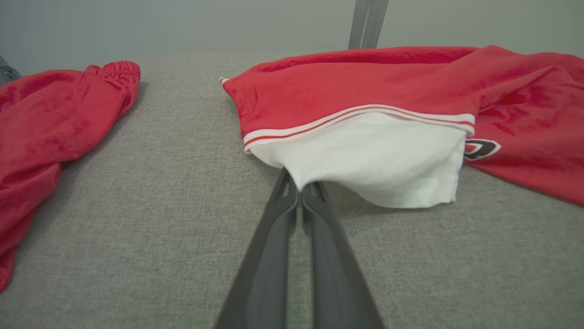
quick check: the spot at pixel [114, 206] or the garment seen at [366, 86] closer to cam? spot at pixel [114, 206]
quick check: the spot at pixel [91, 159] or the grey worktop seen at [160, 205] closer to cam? grey worktop seen at [160, 205]
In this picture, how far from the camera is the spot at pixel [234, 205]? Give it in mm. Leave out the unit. 144
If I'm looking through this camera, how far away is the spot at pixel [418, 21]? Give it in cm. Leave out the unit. 55.7
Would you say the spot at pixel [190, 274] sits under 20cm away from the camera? yes
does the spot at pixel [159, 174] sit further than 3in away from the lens yes
